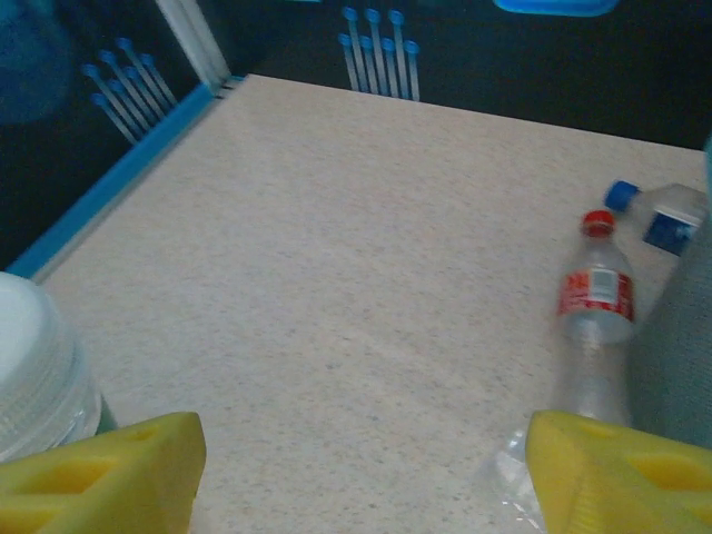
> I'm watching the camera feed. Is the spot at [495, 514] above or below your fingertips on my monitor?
The spot at [495, 514] appears below the fingertips in the picture.
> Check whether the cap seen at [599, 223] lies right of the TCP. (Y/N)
Y
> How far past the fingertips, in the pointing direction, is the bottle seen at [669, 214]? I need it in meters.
The forward distance from the fingertips along the gripper's pointing direction to the bottle seen at [669, 214] is 0.325 meters.
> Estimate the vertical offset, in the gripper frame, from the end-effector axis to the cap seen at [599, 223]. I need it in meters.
For the arm to point straight at the cap seen at [599, 223], its up/down shift in gripper coordinates is 0.075 meters down.
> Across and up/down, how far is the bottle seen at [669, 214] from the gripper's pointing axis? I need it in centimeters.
The sideways and vertical offset from the gripper's axis to the bottle seen at [669, 214] is 29.4 centimeters to the right and 6.0 centimeters down.
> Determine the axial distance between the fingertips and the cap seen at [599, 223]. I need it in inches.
Measured along the approach axis, the fingertips are short of the cap seen at [599, 223] by 13.4 inches.
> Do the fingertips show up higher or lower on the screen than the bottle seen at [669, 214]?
In the photo, the fingertips appear lower than the bottle seen at [669, 214].
